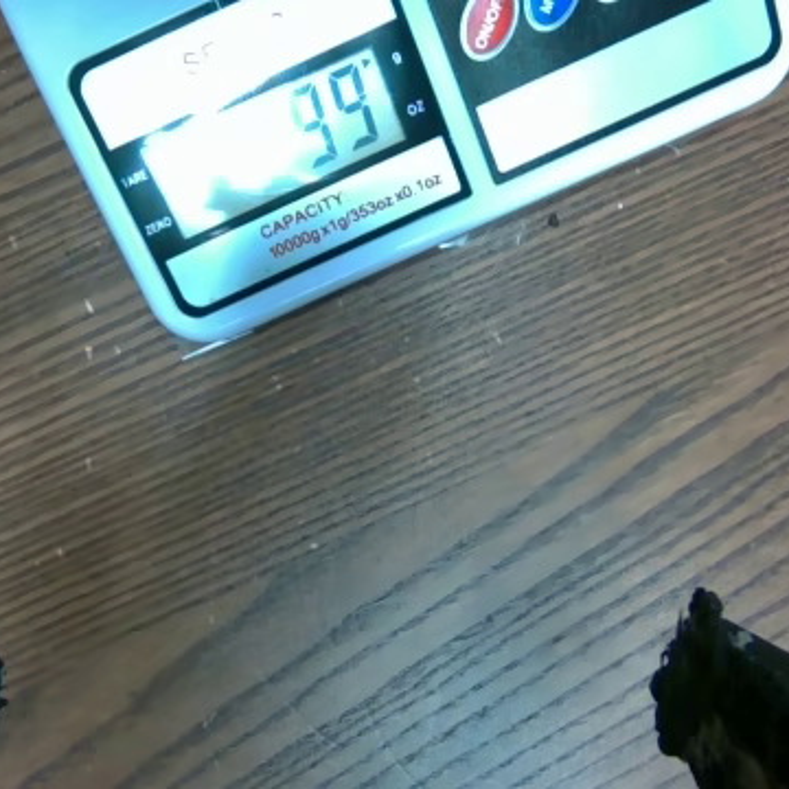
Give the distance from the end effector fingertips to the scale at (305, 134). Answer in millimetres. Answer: approximately 103 mm
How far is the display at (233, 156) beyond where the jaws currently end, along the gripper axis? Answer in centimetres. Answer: approximately 8.5 cm
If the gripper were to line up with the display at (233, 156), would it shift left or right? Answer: left
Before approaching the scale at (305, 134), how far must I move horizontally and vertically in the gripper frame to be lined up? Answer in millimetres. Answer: 7 mm to the left; 56 mm up
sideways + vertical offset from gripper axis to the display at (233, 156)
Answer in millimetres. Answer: 23 mm to the left; 52 mm up
